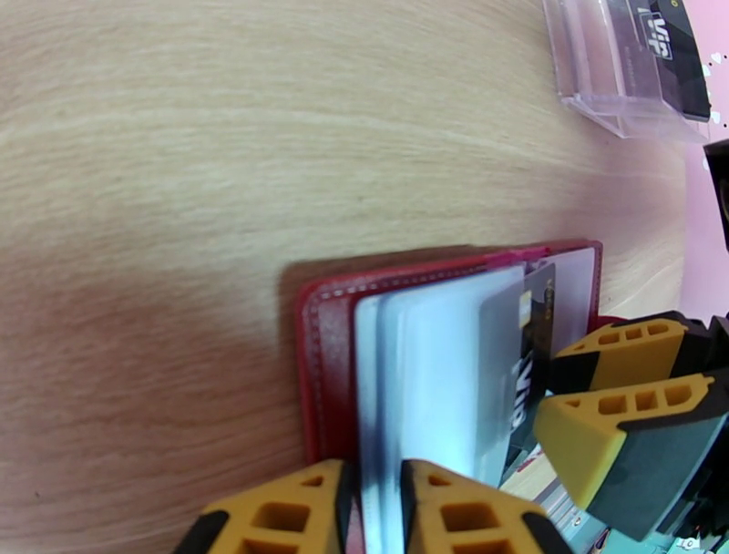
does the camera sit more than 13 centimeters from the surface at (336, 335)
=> nope
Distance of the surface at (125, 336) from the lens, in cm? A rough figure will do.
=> approximately 6 centimeters
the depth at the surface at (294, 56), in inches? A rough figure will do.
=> approximately 3 inches
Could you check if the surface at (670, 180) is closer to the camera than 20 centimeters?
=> nope
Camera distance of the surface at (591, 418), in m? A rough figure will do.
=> approximately 0.10 meters
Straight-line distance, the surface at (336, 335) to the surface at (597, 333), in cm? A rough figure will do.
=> approximately 13 centimeters
